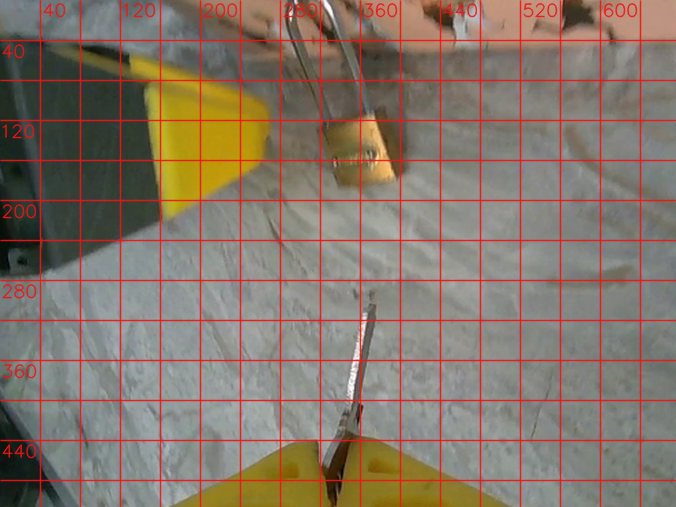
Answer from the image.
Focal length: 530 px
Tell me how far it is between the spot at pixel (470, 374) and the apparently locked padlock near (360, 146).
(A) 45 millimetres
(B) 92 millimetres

(B)

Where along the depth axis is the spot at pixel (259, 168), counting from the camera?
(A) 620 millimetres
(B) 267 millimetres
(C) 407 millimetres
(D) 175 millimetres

(B)

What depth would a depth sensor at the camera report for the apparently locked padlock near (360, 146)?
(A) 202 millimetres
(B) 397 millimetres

(A)

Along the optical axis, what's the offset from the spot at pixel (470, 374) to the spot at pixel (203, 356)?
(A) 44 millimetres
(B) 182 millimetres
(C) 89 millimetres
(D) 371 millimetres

(C)

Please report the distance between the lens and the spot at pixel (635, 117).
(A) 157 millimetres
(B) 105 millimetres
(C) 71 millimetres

(A)

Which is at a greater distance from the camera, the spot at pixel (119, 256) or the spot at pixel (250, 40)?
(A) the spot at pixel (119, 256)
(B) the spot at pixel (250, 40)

(A)

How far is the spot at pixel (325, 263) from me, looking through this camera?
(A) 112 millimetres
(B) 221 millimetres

(B)

